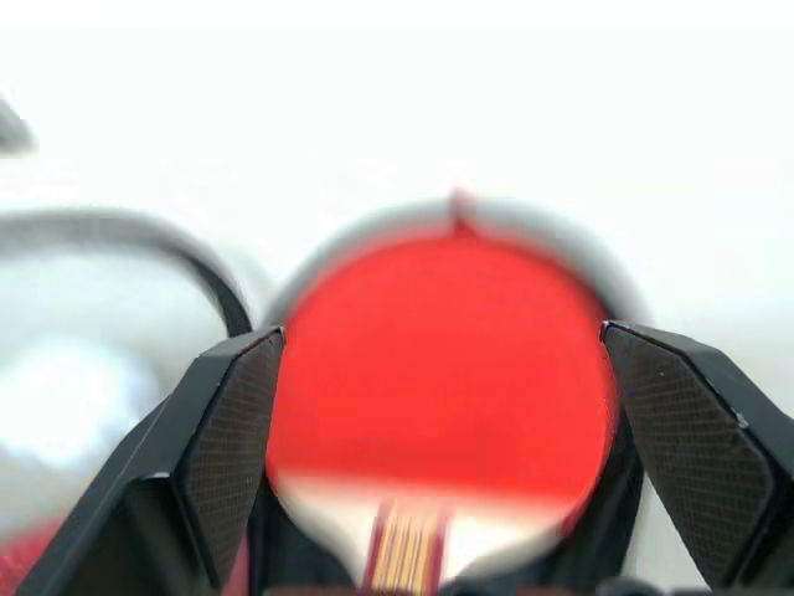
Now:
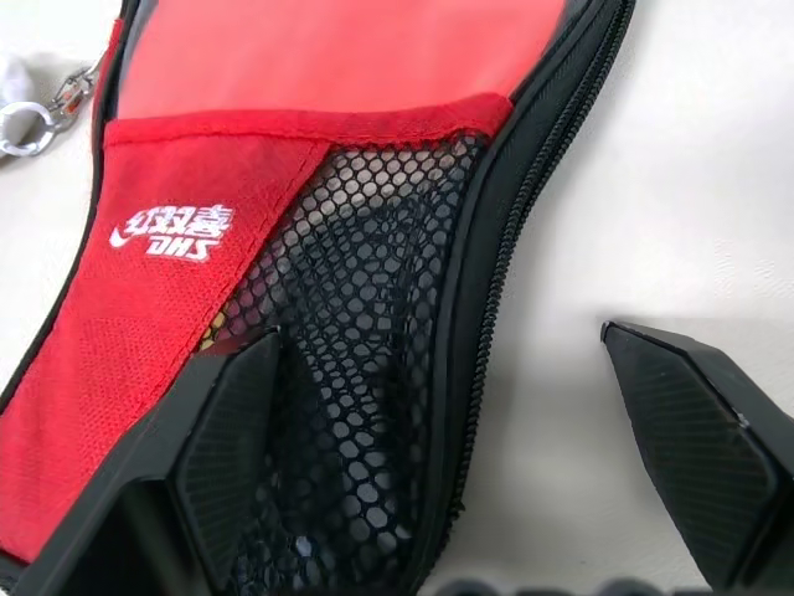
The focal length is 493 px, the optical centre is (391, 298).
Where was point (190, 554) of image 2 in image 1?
on the gripper
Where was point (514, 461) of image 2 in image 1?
out of view
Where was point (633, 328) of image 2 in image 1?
on the gripper
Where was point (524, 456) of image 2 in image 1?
out of view
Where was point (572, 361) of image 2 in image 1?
out of view
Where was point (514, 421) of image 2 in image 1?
out of view
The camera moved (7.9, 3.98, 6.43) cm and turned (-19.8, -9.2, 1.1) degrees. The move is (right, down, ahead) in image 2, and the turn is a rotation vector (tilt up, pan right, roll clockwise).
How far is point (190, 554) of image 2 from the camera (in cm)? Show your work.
In image 1: it moves with the camera, so can't triangulate
Depth by eye ≈ 6.3 cm
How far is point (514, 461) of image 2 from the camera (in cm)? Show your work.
In image 1: out of view, so can't triangulate
Depth by eye ≈ 10.0 cm
